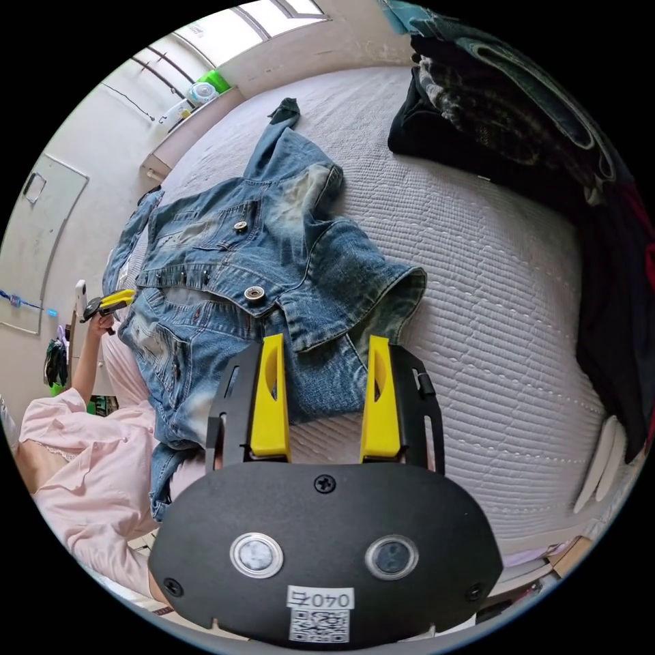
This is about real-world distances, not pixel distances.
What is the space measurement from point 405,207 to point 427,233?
48 millimetres

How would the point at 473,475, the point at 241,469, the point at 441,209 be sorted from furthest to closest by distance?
the point at 441,209
the point at 473,475
the point at 241,469

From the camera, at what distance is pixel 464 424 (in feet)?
0.446

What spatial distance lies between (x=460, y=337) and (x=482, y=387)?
2.05 inches

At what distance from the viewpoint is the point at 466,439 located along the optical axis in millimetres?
132

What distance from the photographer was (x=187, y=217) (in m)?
0.348

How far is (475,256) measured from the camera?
0.159 meters

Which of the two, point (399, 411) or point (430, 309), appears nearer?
point (399, 411)

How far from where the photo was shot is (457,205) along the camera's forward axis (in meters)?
0.173

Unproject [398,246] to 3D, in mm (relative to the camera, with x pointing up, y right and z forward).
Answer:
(96, 74, 188)

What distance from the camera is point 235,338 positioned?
20.2cm

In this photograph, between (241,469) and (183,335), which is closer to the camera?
(241,469)

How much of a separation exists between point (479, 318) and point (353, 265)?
0.432 ft

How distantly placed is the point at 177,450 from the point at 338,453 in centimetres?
35.8

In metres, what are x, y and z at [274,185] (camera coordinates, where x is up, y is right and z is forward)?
(0.239, -0.088, 0.243)

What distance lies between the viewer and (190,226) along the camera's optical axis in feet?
1.039

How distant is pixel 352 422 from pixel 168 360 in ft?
1.020

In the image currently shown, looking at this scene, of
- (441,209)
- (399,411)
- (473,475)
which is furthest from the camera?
(441,209)

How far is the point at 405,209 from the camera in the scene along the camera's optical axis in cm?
19.3

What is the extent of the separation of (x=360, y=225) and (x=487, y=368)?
0.206 meters

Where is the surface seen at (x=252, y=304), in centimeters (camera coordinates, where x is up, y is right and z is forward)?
(3.3, -8.2, 19.1)

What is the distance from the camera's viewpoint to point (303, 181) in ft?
0.645

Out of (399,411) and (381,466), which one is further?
(399,411)
